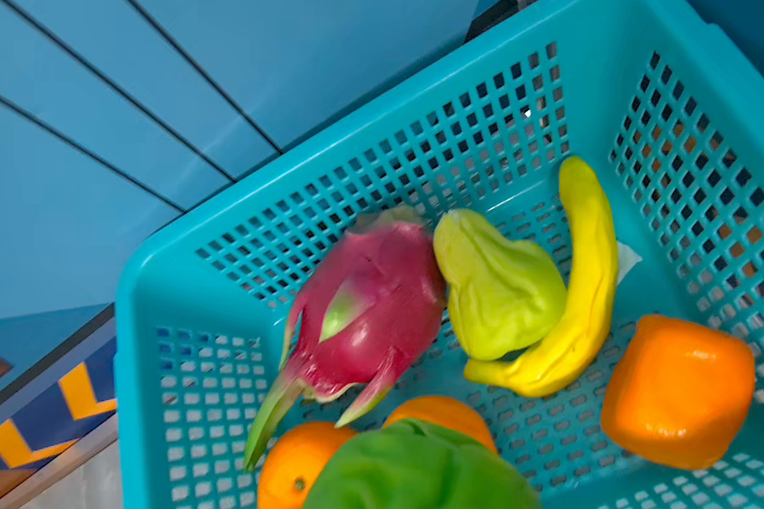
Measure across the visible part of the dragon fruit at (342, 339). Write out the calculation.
Real size ≈ 16.8 cm
Opposite edges: (245, 449), (431, 241)
Size in pixels = √((431 - 245)² + (449 - 241)²) = 279 px
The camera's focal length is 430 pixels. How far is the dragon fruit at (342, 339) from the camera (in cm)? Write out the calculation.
Distance from the camera = focal length × real size / size in pixels = 430 × 16.8 / 279 = 25.9 cm
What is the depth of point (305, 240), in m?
0.297
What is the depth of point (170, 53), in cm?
20.9
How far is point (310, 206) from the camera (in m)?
0.283
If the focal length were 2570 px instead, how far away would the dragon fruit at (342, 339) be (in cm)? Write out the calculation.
Distance from the camera = focal length × real size / size in pixels = 2570 × 16.8 / 279 = 154.8 cm
